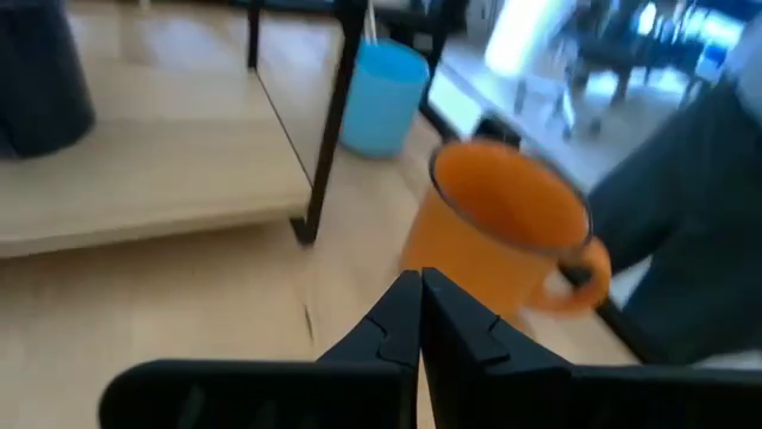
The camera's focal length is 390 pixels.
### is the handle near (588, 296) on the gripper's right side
Yes.

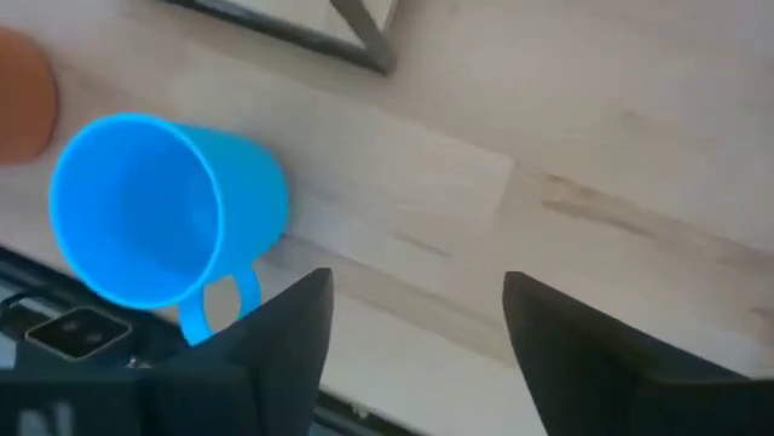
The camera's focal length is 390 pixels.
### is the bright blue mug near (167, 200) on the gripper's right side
No.

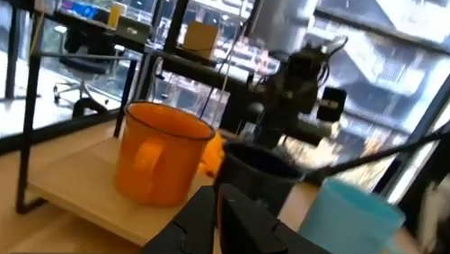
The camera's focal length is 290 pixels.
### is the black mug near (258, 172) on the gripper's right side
Yes.

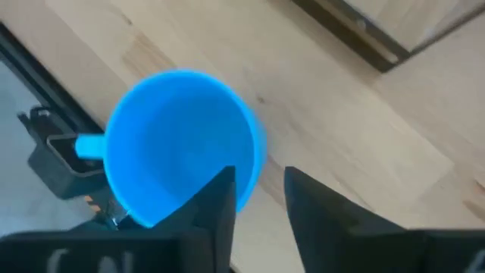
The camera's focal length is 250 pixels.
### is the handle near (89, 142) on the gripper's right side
No.

